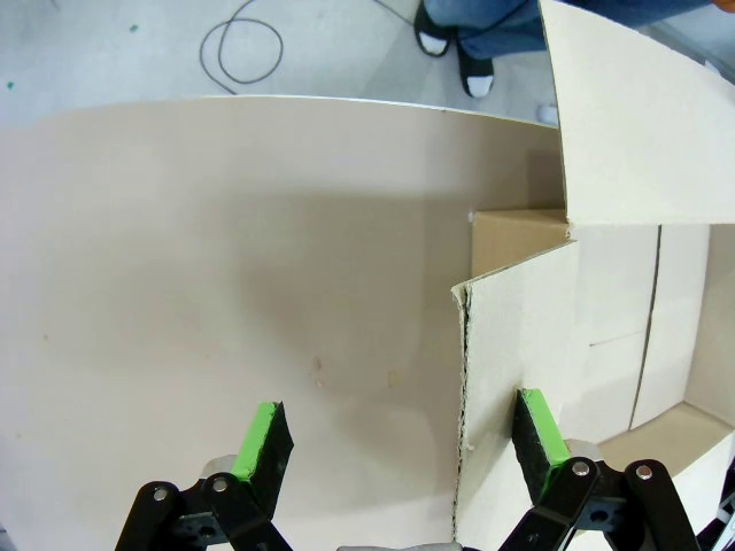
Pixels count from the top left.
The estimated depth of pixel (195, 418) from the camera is 0.259 metres.
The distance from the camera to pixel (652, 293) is 0.359 metres.
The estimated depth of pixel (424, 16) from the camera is 1.037 metres.
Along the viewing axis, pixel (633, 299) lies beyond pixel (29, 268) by 0.142 metres.
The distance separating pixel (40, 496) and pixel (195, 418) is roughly 0.178 metres.
